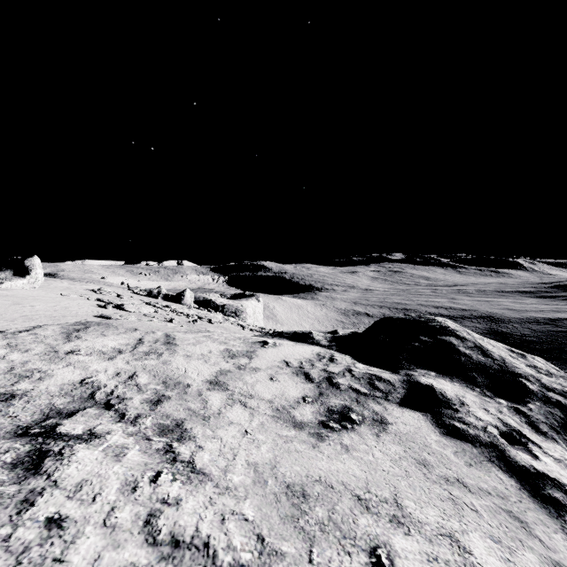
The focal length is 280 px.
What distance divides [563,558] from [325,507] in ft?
10.5

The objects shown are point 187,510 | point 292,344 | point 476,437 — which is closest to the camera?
point 187,510

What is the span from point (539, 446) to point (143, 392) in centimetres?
835

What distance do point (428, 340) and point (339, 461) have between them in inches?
275

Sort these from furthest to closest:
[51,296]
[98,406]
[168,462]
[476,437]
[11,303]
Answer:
[51,296] > [11,303] > [476,437] > [98,406] > [168,462]

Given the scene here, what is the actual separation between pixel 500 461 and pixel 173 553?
5857 millimetres

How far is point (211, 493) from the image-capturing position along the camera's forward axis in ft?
11.7

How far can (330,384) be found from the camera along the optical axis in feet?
24.0

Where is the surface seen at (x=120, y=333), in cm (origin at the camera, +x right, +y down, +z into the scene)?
(-523, 160, 907)

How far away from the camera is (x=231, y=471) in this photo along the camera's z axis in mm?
3988

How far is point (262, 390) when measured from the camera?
260 inches

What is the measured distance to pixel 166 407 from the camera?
5.31 meters

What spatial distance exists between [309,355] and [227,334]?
359 centimetres

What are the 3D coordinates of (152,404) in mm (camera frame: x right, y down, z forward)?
(-2452, 2269, 5320)

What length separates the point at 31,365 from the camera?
622 centimetres

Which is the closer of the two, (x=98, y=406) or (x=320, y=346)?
(x=98, y=406)

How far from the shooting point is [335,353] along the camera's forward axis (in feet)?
32.6

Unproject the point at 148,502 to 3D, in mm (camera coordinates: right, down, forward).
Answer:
(-1528, 2480, 3207)

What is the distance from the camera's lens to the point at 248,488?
3.75 metres

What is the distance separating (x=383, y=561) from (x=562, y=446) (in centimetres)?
603

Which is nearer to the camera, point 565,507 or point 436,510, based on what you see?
point 436,510

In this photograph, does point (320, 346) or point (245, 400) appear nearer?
point (245, 400)

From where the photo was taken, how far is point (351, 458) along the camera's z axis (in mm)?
4777
